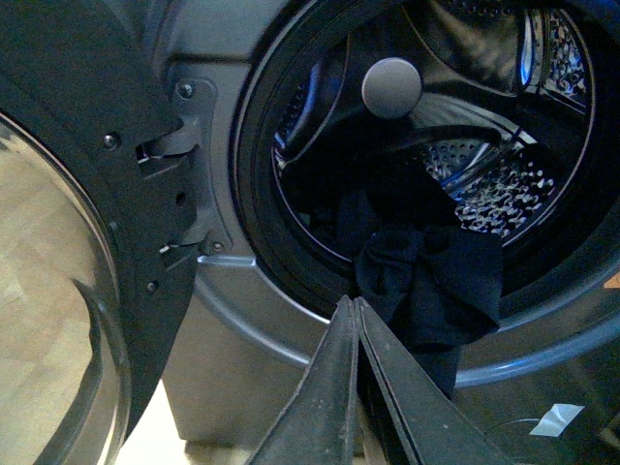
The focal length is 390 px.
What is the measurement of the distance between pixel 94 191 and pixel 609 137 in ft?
1.46

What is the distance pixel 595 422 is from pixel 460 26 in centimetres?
64.9

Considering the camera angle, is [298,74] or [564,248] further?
[564,248]

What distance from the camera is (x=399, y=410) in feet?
0.20

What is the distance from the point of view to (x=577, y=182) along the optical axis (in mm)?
403

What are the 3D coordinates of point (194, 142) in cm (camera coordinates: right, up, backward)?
(-9.4, 7.8, -31.6)

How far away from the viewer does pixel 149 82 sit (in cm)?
25.6

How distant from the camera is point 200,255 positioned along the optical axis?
40.4 cm

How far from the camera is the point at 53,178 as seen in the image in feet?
0.70

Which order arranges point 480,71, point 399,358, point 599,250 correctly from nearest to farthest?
point 399,358 → point 599,250 → point 480,71

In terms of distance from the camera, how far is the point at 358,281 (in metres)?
0.47

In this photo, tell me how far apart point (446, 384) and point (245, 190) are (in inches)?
11.19

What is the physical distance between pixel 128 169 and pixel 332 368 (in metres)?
0.23

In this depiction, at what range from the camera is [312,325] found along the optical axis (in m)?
0.45

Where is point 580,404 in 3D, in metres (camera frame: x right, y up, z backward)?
(0.357, -0.219, -0.504)

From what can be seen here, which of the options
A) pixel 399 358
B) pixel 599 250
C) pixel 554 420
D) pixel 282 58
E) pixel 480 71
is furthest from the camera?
pixel 480 71

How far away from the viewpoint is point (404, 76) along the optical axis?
0.71 m

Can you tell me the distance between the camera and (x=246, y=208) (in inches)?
14.42

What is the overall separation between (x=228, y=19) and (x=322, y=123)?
1.616 ft

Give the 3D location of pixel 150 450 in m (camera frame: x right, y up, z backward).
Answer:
(-0.259, -0.347, -0.624)

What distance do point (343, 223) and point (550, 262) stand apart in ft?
0.85

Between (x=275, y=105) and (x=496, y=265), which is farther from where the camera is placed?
(x=496, y=265)

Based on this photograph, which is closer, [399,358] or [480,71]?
[399,358]
